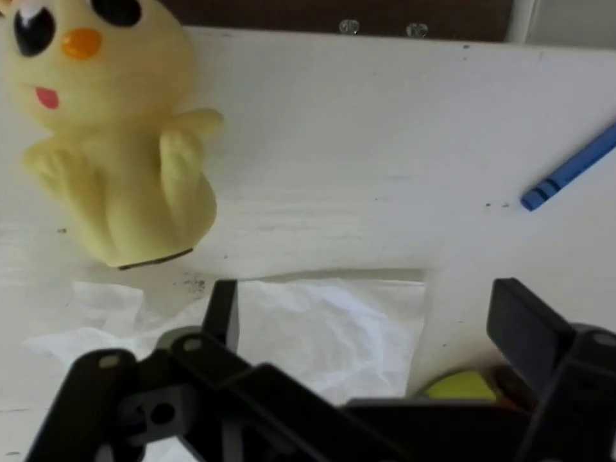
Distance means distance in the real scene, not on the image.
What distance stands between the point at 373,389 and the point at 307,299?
0.069 m

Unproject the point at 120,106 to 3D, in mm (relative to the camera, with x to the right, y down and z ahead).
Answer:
(-58, -39, 143)

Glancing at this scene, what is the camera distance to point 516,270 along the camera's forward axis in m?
0.251

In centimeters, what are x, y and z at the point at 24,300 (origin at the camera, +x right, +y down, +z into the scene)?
(-13.0, 3.2, 20.7)

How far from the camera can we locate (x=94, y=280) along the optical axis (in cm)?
20.9

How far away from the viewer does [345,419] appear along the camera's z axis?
81mm

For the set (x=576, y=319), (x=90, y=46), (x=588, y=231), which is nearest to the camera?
(x=90, y=46)

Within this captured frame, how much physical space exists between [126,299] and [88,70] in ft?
0.385

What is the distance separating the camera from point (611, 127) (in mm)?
224

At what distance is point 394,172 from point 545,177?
75 mm

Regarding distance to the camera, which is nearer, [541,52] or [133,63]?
[133,63]

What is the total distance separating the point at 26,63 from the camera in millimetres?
133

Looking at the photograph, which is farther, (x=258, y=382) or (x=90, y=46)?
(x=90, y=46)

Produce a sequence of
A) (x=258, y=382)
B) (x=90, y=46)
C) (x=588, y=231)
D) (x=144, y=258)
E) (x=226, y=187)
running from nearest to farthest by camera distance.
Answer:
(x=258, y=382), (x=90, y=46), (x=144, y=258), (x=226, y=187), (x=588, y=231)

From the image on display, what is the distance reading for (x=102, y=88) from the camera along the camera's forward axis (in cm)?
13.7

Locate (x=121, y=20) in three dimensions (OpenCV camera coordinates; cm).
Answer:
(-5.5, -6.2, 13.5)

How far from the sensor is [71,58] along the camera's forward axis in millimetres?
130

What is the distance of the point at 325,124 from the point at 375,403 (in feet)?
0.428

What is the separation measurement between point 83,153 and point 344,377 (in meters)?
0.173

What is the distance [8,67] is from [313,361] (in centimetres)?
18.5

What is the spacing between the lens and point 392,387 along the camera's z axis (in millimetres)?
259

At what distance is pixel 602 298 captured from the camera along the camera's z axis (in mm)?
270

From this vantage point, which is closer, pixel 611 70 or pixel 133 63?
pixel 133 63
